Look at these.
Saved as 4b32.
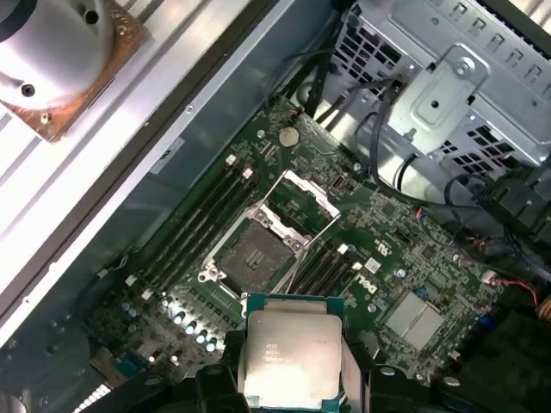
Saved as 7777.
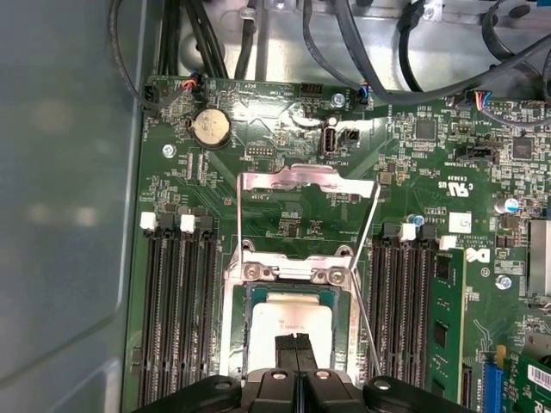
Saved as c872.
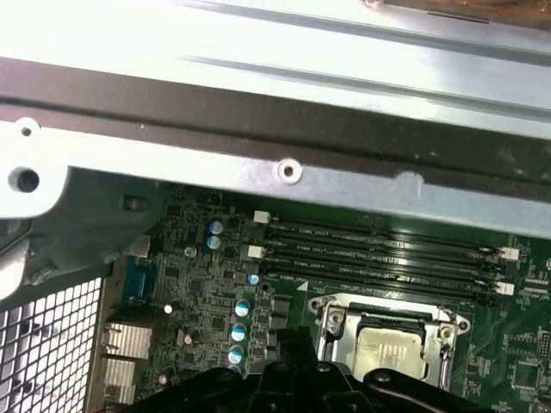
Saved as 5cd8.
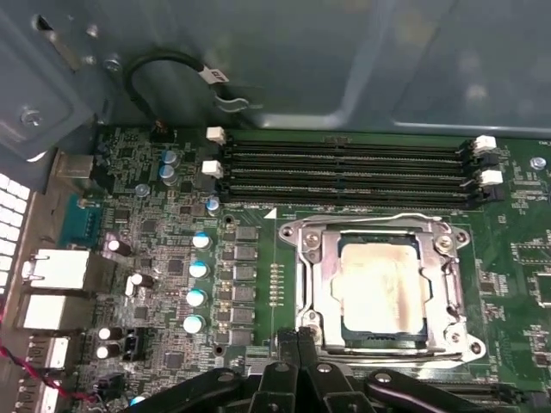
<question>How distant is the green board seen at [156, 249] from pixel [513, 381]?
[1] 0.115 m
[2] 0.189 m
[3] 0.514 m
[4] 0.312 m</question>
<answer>2</answer>
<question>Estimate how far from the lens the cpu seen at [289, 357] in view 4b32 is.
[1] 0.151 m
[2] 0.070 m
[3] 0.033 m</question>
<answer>1</answer>
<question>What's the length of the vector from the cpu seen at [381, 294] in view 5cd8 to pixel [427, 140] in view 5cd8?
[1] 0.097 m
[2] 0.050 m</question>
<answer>1</answer>
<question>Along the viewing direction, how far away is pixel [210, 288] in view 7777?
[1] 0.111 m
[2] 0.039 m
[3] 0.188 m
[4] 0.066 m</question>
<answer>3</answer>
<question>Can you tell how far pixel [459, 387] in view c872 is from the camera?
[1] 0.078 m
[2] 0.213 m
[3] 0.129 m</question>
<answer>2</answer>
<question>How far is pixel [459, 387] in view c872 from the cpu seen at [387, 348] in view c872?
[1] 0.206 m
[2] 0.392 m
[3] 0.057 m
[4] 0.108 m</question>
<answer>3</answer>
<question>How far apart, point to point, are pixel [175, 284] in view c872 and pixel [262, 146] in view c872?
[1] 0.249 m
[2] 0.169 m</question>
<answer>2</answer>
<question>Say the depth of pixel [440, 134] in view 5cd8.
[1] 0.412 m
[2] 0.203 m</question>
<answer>2</answer>
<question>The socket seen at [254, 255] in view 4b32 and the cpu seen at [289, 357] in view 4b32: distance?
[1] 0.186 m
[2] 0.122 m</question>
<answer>1</answer>
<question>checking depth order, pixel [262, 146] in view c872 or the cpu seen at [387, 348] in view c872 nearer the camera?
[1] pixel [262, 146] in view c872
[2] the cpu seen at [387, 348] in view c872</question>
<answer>1</answer>
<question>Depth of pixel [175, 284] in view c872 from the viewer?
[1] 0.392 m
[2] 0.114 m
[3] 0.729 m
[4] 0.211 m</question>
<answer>4</answer>
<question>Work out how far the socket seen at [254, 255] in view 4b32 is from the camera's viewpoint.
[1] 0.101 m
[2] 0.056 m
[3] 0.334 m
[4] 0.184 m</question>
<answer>3</answer>
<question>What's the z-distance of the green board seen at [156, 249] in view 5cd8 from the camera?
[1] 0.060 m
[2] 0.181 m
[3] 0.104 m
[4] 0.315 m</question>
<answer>2</answer>
